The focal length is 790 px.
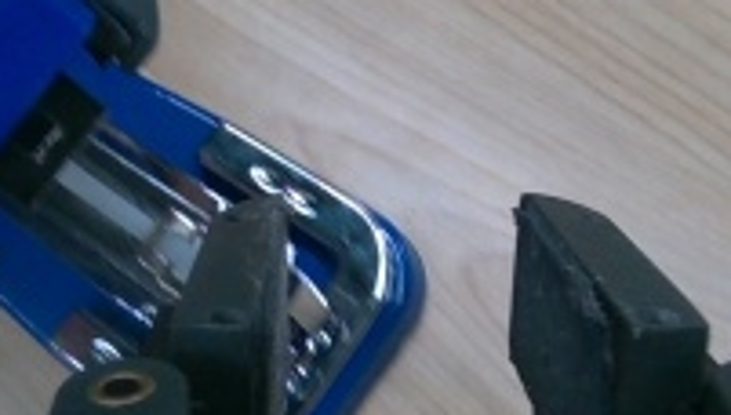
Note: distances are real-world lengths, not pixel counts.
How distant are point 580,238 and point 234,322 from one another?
0.035 m

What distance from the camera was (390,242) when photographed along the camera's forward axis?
145 millimetres

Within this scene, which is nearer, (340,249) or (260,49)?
(340,249)

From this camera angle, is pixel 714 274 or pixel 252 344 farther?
pixel 714 274

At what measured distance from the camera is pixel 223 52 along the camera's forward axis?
0.594ft

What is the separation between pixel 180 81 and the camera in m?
0.180

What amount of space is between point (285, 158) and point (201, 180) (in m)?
0.017

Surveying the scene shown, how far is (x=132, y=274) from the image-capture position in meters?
0.142

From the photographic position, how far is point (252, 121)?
17.3cm

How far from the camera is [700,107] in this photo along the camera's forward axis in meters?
0.162

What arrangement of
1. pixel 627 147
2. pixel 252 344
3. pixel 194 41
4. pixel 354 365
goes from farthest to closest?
pixel 194 41 > pixel 627 147 > pixel 354 365 > pixel 252 344

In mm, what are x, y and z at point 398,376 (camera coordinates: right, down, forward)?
(6, 32, 148)

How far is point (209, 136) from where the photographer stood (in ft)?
0.512

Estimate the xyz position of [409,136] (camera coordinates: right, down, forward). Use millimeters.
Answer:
(9, -15, 167)

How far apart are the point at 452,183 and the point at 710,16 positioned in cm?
6.6

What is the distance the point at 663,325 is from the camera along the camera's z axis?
6.4cm

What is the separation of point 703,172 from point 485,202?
4.3 centimetres

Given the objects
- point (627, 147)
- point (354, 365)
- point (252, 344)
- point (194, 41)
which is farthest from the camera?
point (194, 41)

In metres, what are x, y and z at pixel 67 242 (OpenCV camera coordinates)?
(-0.055, 0.006, 0.144)

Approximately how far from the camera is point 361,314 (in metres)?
0.139

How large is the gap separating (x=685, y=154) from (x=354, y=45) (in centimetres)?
7.3

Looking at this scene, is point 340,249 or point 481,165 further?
point 481,165

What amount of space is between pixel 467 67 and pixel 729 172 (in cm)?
5.7
